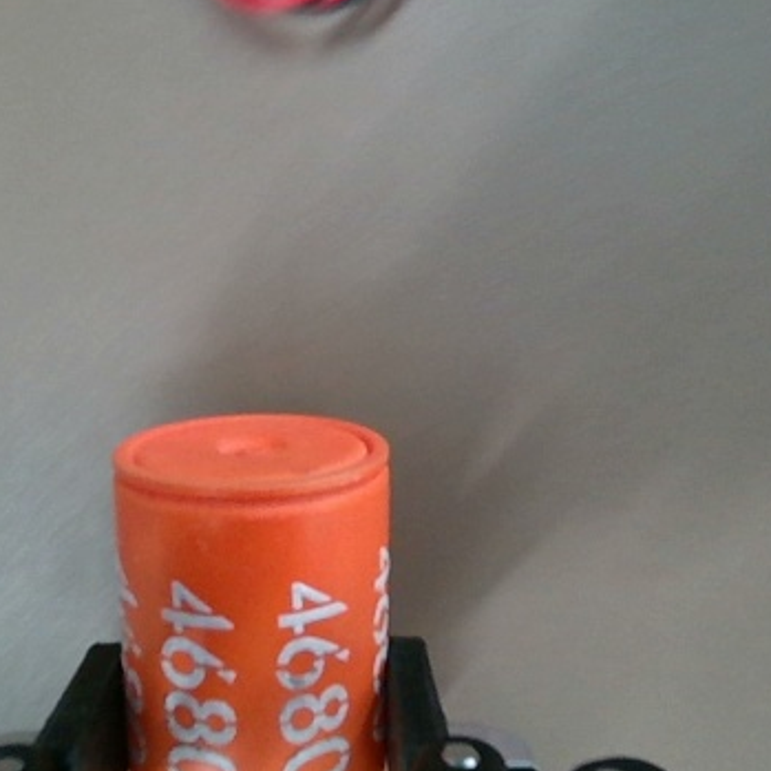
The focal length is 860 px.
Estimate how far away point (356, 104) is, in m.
0.165
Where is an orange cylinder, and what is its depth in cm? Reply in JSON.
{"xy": [252, 518], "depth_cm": 12.1}
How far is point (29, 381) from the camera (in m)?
0.176
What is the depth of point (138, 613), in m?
0.131
